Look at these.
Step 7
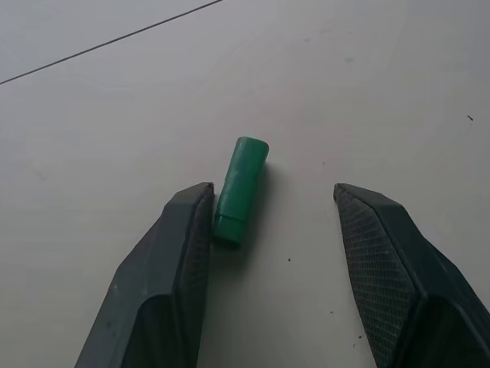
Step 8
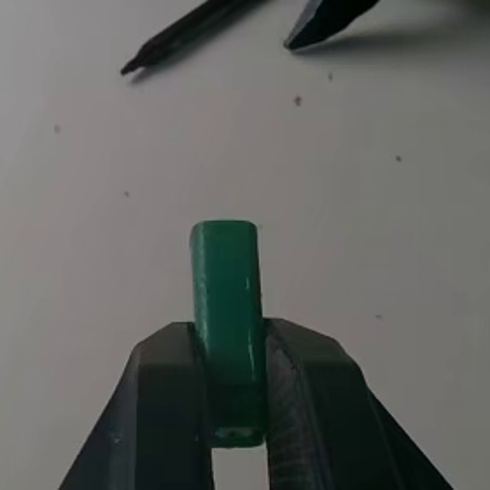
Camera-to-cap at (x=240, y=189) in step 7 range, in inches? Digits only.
4

